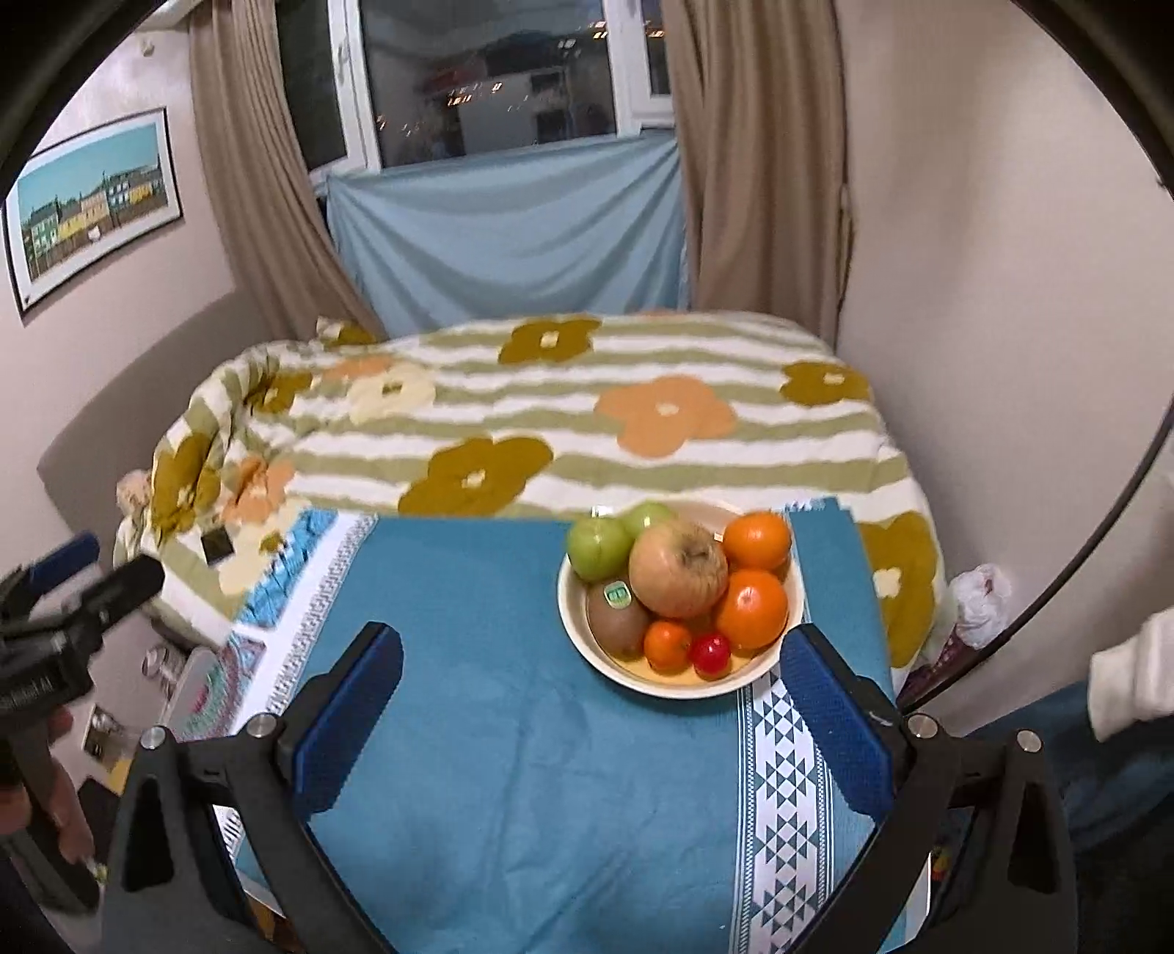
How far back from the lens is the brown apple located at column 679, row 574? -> 29.4 cm
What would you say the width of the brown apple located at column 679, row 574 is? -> 7.0 cm
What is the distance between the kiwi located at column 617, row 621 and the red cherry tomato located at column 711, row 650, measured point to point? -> 7.3 cm
